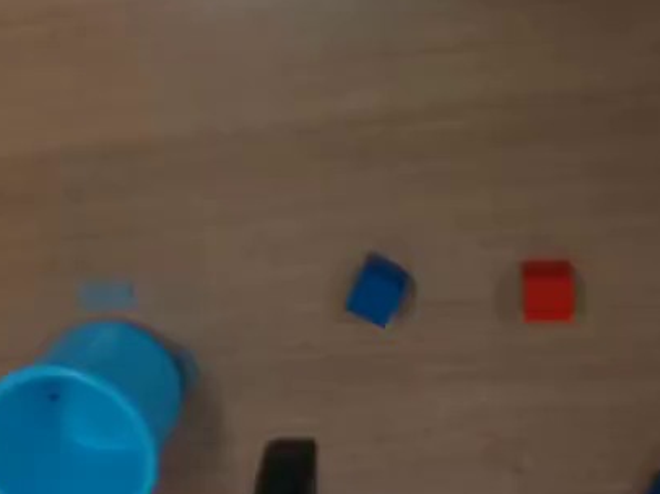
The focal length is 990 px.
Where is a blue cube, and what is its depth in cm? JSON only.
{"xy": [376, 288], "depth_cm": 53.2}
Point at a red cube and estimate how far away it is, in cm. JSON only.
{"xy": [545, 291], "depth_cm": 52.5}
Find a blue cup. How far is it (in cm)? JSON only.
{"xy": [67, 433], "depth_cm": 58.1}
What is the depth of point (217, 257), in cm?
56.1
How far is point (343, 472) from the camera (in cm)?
58.8
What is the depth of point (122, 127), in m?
0.547
